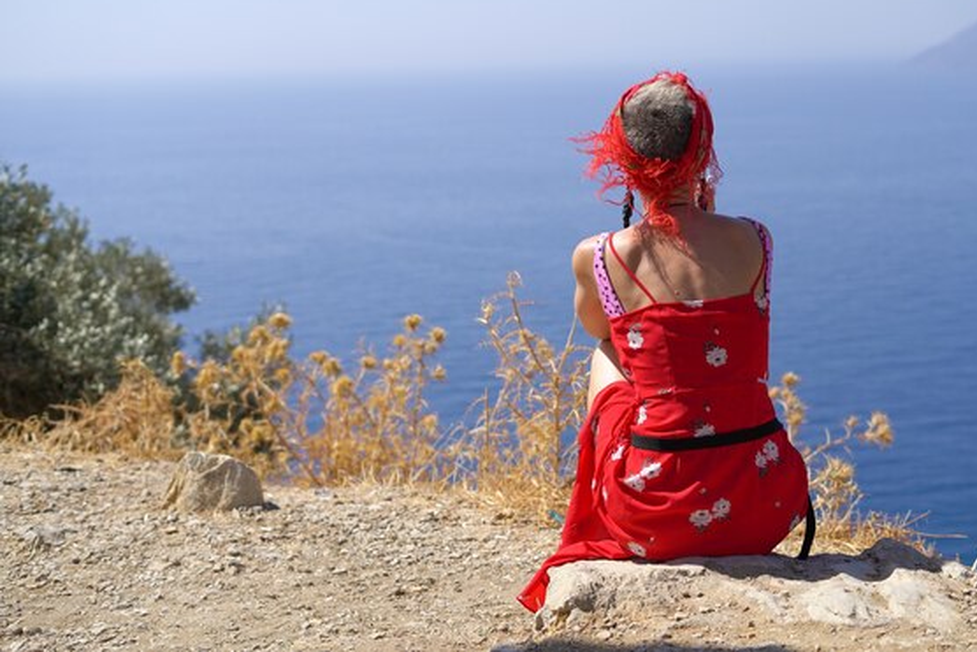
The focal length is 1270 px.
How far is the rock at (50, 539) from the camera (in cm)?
517.4
